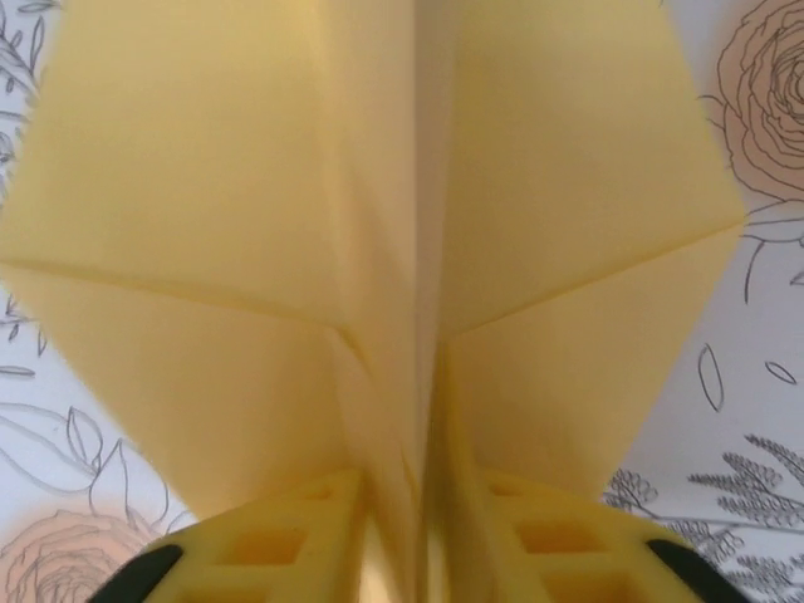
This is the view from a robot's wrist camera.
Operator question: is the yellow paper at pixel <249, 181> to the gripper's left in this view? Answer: yes
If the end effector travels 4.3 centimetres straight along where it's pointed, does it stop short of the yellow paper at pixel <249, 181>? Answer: no
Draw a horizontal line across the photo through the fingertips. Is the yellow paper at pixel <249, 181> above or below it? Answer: above
